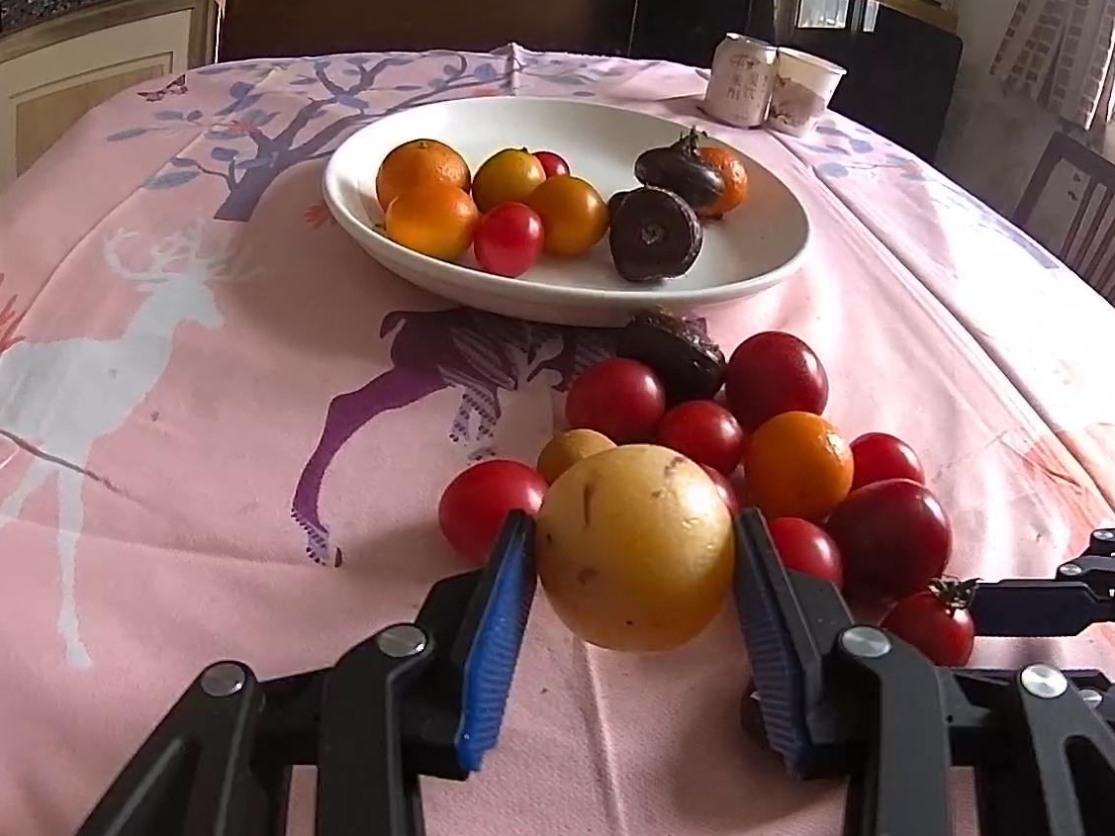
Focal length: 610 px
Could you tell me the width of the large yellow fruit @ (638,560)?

approx. 3.7 cm

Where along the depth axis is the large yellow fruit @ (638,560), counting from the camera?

approx. 10.5 cm

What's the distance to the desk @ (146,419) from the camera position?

approx. 16.6 cm

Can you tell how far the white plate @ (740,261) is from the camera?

approx. 31.2 cm

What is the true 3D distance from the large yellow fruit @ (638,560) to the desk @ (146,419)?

approx. 18.5 cm

